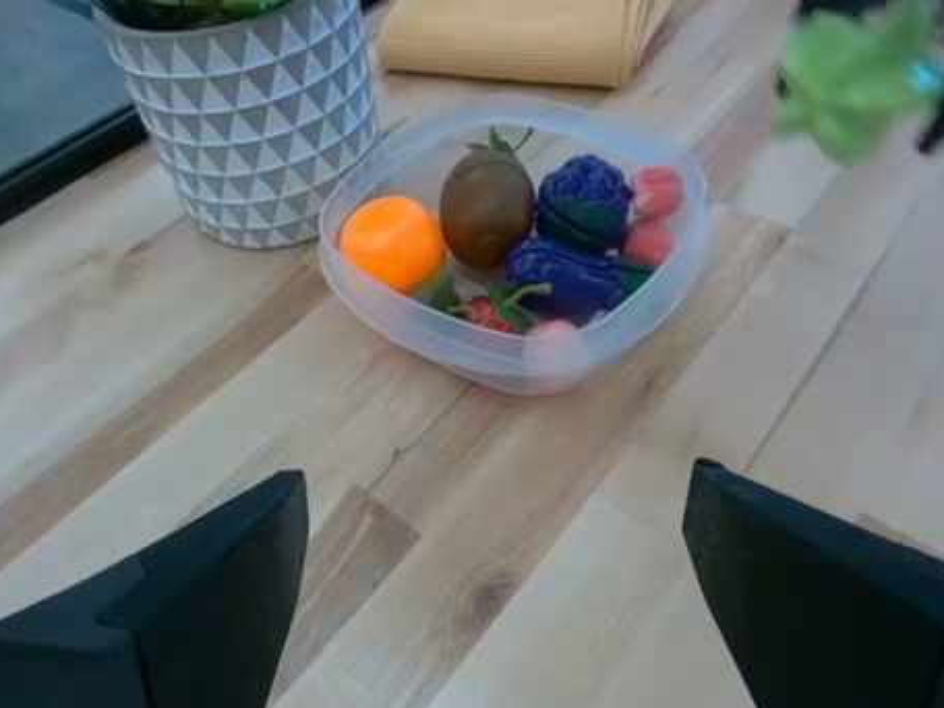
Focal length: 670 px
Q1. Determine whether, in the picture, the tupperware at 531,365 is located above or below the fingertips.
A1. Above

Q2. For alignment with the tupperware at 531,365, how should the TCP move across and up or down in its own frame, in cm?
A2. Right 3.2 cm, down 3.5 cm

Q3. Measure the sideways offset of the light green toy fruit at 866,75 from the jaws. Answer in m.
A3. Right 0.122 m

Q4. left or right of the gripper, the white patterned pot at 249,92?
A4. Left

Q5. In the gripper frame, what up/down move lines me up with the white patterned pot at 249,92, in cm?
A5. Up 7.6 cm

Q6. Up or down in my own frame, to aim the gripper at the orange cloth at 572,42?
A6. Up

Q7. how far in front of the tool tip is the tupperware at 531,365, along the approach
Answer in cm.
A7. Approximately 16.9 cm

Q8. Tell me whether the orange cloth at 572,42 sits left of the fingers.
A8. No

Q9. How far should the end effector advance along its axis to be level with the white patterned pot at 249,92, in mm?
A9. Approximately 249 mm

